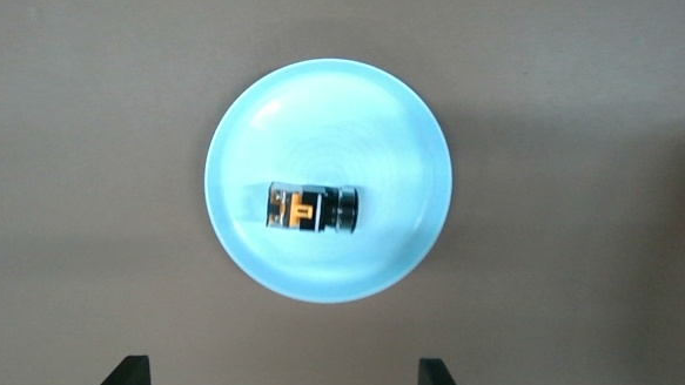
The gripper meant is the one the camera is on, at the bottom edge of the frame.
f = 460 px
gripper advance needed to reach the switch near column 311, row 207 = 17 centimetres
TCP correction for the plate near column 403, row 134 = right 8 centimetres, up 10 centimetres
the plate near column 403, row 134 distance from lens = 35 centimetres
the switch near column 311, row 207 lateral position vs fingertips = right 1 centimetre
